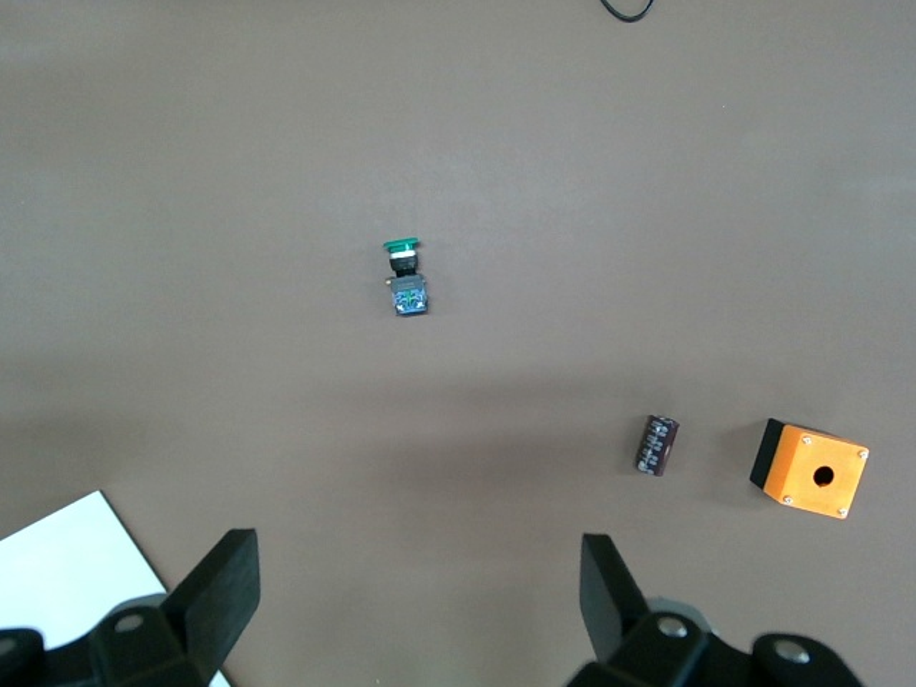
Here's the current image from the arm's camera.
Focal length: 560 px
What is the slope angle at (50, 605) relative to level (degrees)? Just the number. 75
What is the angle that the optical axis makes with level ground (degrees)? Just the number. 83
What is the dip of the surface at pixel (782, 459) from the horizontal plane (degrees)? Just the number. 90
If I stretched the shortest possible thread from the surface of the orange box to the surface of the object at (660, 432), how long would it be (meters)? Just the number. 0.100
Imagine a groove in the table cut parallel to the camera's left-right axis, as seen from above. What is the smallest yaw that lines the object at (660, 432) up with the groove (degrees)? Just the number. 74
